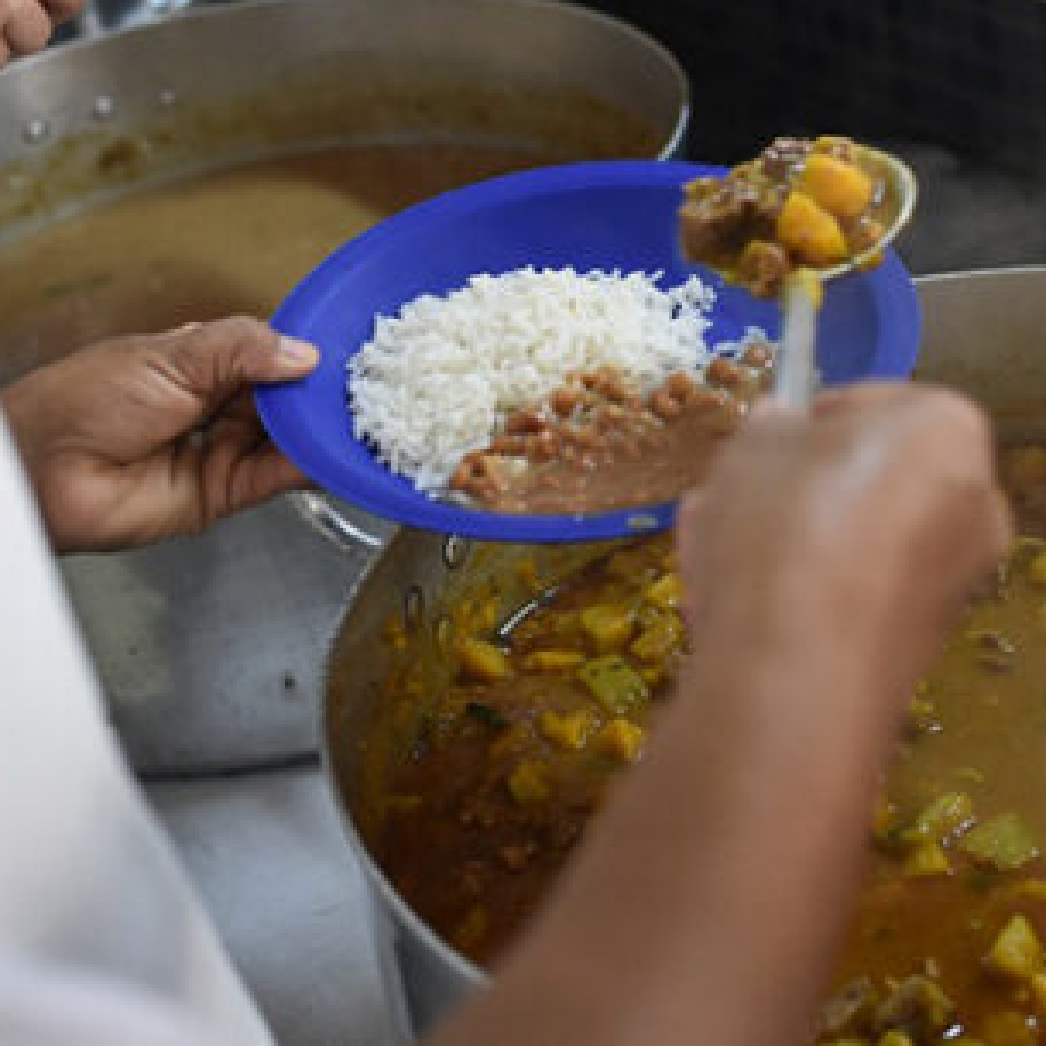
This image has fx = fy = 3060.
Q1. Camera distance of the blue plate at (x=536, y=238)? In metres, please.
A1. 1.068

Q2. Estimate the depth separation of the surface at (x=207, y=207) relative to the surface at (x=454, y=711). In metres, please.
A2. 0.364

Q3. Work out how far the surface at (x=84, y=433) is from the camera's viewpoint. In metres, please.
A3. 0.981

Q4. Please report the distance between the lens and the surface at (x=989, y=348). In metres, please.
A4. 1.004

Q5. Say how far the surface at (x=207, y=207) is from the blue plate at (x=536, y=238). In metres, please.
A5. 0.309

